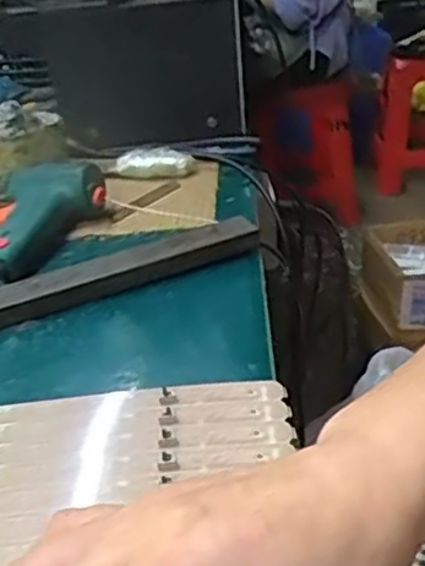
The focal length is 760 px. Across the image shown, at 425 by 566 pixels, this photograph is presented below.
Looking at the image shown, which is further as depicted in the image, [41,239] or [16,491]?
[41,239]

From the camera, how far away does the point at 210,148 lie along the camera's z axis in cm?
81.2

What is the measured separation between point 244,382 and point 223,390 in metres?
0.013

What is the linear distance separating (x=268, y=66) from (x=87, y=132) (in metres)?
1.885

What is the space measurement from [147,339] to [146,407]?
85 mm

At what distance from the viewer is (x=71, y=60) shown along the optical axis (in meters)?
0.794

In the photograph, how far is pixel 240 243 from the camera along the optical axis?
57.1 cm

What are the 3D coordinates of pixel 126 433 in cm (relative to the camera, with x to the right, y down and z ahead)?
(-4.3, 7.5, 37.4)

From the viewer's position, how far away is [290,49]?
2.676 m

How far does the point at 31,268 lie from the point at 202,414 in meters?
0.256

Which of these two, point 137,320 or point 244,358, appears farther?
point 137,320

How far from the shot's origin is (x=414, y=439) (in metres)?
0.240

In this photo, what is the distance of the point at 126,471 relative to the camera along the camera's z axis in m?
0.349

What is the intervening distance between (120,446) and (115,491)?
0.030m

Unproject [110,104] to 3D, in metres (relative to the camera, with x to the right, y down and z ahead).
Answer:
(-0.106, -0.184, 0.833)

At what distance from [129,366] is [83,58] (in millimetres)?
459

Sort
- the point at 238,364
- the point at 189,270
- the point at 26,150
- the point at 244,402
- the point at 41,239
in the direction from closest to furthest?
the point at 244,402, the point at 238,364, the point at 189,270, the point at 41,239, the point at 26,150

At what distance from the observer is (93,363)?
1.474 ft

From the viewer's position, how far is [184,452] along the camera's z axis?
0.357m

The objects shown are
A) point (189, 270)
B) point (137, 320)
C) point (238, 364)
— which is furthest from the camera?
point (189, 270)

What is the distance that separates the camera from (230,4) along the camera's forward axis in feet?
2.666

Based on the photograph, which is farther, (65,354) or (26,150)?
(26,150)

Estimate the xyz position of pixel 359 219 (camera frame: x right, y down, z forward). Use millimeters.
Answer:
(529, -221, 2791)
